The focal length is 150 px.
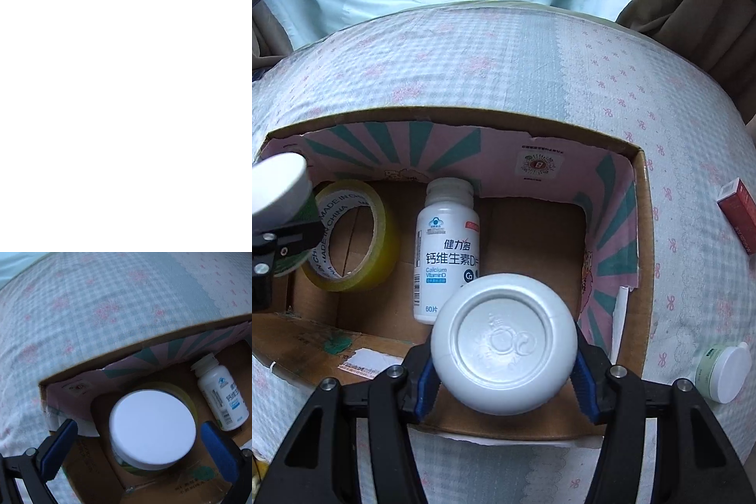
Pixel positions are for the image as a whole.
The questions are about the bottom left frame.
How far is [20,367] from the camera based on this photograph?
236 mm

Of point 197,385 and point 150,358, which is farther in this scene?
point 197,385

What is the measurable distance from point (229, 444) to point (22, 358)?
330 millimetres

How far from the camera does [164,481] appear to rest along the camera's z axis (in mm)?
156

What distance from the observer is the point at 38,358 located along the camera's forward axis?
0.766ft

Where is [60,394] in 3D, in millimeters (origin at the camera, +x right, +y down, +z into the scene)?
(-67, 17, 140)

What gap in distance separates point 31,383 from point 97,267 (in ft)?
0.963

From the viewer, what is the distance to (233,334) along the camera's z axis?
14.6 cm

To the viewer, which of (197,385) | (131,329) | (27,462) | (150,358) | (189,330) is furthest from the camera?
(131,329)

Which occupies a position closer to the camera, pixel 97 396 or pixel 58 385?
pixel 58 385

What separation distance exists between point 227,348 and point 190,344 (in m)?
0.108

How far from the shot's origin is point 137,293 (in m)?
0.246

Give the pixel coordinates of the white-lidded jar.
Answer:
(153, 430)

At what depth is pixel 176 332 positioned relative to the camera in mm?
120

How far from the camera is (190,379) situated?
19.1cm

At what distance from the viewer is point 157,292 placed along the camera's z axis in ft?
0.798

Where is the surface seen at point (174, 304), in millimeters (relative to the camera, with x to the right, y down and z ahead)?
(85, -135, 234)

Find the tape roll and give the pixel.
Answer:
(184, 395)

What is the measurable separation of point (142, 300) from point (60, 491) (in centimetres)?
36.8
